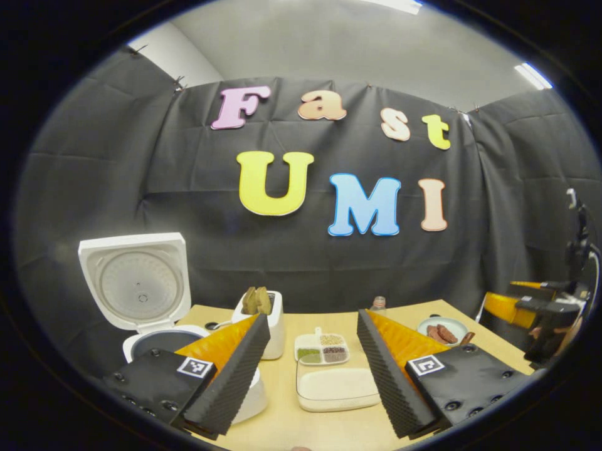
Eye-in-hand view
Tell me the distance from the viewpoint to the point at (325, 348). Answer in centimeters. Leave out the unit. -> 54.5
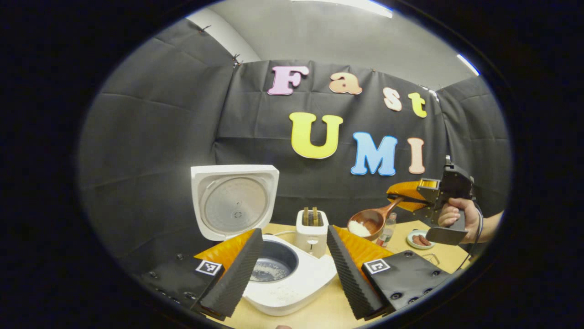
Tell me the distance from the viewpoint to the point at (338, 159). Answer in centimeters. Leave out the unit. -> 92.9
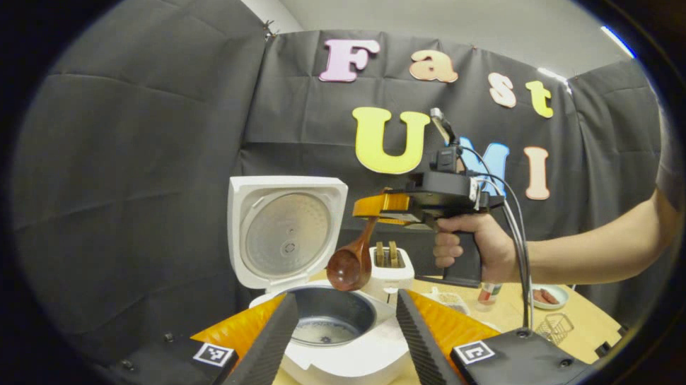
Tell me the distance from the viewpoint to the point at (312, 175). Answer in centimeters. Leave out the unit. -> 100.9
